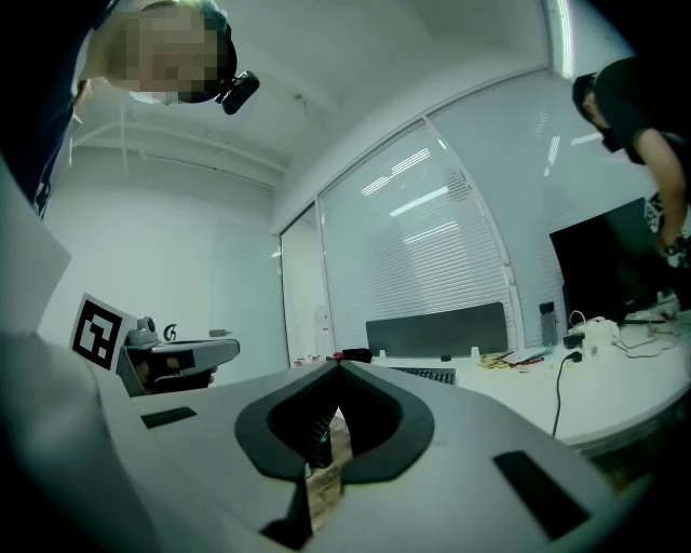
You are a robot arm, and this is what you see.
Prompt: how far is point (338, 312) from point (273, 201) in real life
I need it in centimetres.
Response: 221.2 cm.

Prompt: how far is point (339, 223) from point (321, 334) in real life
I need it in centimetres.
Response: 103.1 cm.

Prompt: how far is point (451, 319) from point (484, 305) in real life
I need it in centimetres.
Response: 16.9 cm.

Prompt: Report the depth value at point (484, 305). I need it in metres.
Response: 0.612 m.

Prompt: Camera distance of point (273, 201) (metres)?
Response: 2.412 m.

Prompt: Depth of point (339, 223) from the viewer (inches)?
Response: 55.2 in.

